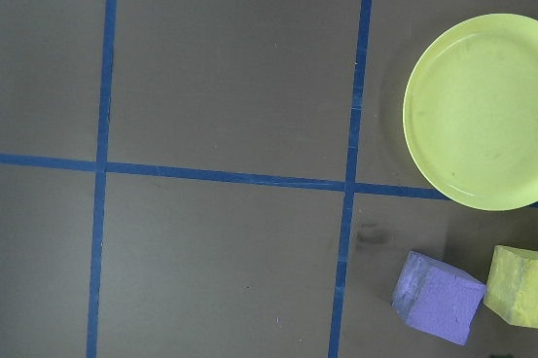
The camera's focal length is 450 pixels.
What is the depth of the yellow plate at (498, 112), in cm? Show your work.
Actual size ≈ 18.4 cm
Opposite edges: (498, 14), (498, 209)
Size in pixels = 209 - 14 = 195 px
Distance from the camera = focal length × actual size / size in pixels = 450 × 18.4 / 195 = 42.5 cm
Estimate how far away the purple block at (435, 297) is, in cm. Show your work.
Actual size ≈ 7.8 cm
Opposite edges: (397, 283), (474, 312)
Size in pixels = √((474 - 397)² + (312 - 283)²) = 82 px
Distance from the camera = focal length × actual size / size in pixels = 450 × 7.8 / 82 = 42.8 cm
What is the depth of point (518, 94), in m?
0.441
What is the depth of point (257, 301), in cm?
45.4
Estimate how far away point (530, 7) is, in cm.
43.6
